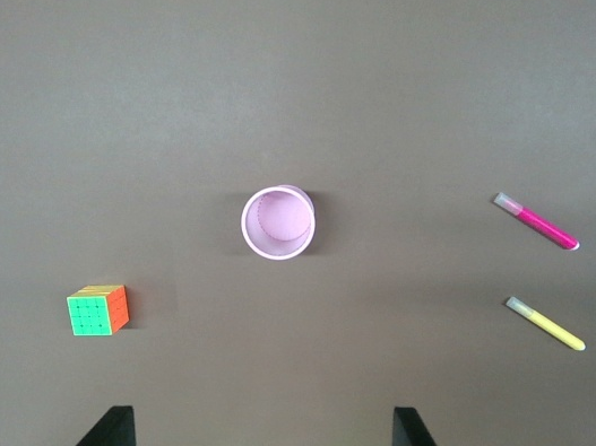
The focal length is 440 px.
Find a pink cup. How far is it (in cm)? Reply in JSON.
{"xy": [277, 221], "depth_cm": 62.6}
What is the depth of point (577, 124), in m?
0.565
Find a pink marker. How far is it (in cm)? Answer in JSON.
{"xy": [535, 221], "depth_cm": 59.2}
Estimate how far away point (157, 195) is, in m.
0.636
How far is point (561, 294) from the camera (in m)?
0.622
